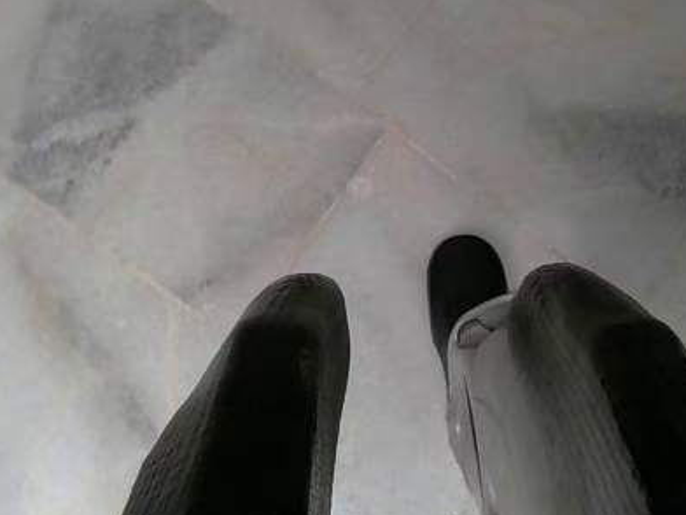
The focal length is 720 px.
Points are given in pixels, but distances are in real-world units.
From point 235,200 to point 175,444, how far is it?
0.612m

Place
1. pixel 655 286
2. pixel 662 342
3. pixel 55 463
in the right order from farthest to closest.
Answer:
pixel 55 463, pixel 655 286, pixel 662 342

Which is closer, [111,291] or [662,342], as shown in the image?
[662,342]

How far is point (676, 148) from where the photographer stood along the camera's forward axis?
620mm

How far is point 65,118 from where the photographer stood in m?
0.697

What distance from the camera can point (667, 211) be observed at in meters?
0.618

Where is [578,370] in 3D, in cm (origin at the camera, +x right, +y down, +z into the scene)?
(2.4, 1.2, 7.3)

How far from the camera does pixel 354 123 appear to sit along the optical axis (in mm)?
659

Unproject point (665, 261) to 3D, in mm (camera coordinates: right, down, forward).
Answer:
(286, 4, 617)

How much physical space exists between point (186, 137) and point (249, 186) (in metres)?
0.077

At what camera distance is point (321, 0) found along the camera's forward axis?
667 mm

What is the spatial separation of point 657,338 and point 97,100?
0.694 meters

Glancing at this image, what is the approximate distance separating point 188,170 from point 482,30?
0.993 ft

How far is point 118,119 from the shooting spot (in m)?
0.689

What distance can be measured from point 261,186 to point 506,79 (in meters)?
0.246

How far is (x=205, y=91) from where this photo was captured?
2.223 ft

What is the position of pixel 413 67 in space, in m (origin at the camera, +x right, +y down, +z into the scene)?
(0.066, -0.175, 0.654)

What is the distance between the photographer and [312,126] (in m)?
0.663

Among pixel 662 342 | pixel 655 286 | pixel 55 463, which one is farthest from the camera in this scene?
pixel 55 463

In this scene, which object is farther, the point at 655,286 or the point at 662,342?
the point at 655,286

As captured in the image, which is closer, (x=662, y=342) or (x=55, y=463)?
(x=662, y=342)

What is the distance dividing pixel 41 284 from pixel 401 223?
0.352m

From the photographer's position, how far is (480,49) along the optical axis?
64.5 cm
